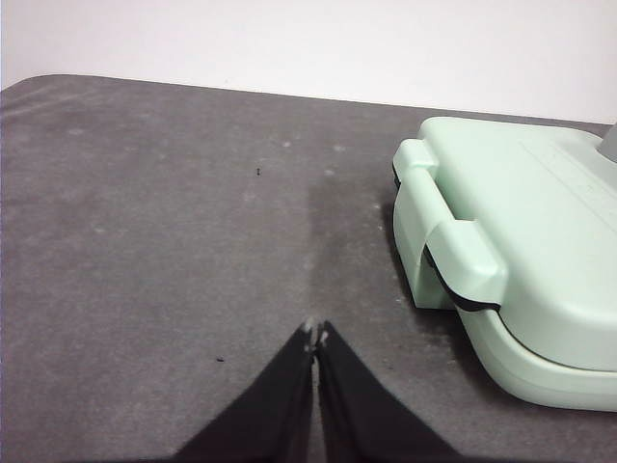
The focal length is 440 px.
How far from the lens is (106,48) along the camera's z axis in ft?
2.073

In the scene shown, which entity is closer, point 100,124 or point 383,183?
point 383,183

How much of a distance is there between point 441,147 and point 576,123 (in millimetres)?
510

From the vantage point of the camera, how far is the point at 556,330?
0.634 feet

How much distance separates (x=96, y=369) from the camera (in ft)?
0.784

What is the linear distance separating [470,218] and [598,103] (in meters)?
0.623

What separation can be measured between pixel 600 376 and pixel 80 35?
71.2cm

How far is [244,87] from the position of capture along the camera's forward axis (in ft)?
2.212

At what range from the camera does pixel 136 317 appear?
0.272 meters

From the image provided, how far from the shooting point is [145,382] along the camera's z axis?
23.6 centimetres

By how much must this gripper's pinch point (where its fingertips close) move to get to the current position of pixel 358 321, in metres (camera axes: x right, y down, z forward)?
(0.027, 0.030, 0.167)

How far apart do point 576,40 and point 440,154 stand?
19.96 inches

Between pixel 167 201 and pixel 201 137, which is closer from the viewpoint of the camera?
pixel 167 201

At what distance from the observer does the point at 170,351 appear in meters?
0.254

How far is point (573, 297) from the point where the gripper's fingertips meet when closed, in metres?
0.132

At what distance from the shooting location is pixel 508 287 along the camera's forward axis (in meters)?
0.216

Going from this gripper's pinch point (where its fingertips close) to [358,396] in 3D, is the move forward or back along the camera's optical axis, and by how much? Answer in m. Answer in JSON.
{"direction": "back", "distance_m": 0.042}

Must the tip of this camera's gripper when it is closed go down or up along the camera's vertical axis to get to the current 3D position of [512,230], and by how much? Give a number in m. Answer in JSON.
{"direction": "up", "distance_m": 0.031}

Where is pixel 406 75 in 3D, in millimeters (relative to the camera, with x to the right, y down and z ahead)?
(140, -242, 681)

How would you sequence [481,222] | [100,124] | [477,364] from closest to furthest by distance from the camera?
1. [481,222]
2. [477,364]
3. [100,124]

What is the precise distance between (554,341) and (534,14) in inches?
24.19

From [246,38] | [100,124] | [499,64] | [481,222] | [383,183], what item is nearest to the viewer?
[481,222]

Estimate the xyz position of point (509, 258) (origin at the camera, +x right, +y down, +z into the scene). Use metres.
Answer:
(0.097, 0.014, 0.221)

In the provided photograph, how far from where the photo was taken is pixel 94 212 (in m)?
0.361

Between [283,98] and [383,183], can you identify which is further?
[283,98]

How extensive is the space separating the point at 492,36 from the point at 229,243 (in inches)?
21.38

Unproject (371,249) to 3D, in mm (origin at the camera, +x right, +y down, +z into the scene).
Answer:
(46, 14, 361)
